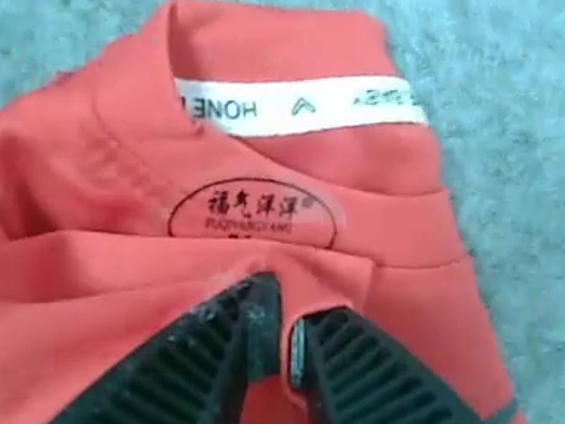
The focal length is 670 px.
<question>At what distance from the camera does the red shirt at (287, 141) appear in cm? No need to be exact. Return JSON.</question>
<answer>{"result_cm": 13}</answer>
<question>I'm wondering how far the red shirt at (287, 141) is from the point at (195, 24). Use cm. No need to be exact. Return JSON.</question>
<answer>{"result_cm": 3}</answer>
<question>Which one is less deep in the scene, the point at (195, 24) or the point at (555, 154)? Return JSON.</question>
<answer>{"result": "point at (195, 24)"}</answer>
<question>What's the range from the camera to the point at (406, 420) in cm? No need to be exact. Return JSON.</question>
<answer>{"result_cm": 9}</answer>
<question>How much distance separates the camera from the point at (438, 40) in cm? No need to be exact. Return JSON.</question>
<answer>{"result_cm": 16}</answer>
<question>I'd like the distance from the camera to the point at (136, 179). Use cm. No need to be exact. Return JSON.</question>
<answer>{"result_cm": 12}</answer>
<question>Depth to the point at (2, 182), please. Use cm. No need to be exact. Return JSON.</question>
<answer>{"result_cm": 12}</answer>
